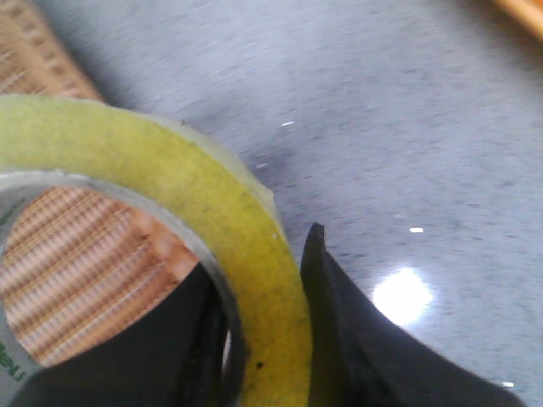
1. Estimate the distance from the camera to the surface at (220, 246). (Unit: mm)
89 mm from the camera.
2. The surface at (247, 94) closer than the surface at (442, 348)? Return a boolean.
False
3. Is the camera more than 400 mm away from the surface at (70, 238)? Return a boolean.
False
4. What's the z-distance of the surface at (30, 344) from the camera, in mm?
271 mm or so.
